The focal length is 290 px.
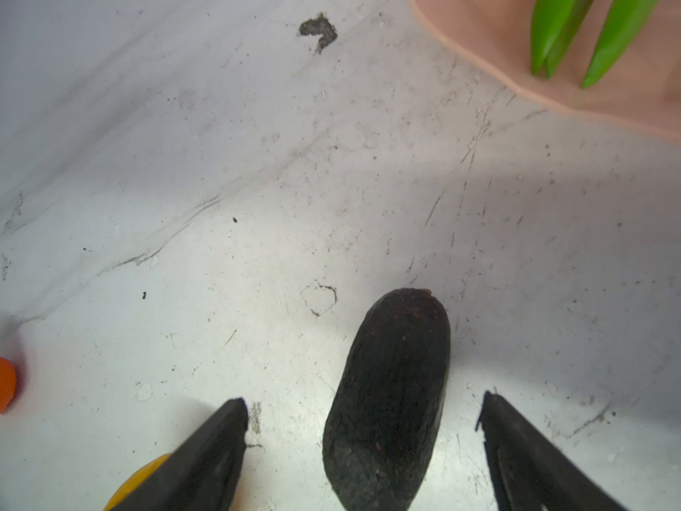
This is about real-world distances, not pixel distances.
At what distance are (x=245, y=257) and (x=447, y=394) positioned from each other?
153 mm

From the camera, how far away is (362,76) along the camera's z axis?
0.186 m

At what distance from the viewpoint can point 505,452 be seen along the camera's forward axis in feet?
0.251

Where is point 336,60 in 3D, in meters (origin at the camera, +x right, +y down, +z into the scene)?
(-0.002, -0.125, 0.194)

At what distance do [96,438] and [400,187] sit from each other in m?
0.305

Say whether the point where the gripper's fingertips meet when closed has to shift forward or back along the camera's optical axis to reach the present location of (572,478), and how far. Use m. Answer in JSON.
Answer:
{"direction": "back", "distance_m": 0.037}

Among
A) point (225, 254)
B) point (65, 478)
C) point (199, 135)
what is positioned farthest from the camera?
point (65, 478)

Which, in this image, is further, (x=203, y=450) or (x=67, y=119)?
(x=67, y=119)

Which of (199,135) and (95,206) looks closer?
(199,135)

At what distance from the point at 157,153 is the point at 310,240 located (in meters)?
0.168

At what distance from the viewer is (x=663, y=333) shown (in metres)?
0.116

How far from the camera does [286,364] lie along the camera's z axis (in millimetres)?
188

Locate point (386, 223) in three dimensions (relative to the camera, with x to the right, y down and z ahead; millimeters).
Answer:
(28, -18, 170)

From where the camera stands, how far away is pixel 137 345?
0.798 feet

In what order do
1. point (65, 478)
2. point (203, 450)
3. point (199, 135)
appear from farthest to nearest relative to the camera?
point (65, 478) → point (199, 135) → point (203, 450)

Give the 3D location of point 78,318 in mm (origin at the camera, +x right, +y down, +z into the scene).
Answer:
(-234, 53, 275)

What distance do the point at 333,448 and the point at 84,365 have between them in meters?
0.260

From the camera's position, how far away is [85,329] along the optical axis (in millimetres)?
270

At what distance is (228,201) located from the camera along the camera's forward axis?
8.68 inches

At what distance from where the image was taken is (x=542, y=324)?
0.441ft

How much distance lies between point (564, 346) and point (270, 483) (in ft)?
0.607

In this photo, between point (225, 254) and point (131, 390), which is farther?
point (131, 390)

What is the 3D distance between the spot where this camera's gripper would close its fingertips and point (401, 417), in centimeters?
3.0

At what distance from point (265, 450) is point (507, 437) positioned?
0.162 metres

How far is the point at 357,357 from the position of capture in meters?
0.130

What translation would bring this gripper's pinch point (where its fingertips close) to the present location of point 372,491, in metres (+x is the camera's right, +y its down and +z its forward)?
(0.005, 0.038, 0.018)

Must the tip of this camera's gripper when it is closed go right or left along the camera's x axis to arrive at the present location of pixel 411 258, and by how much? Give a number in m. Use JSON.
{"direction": "right", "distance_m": 0.034}
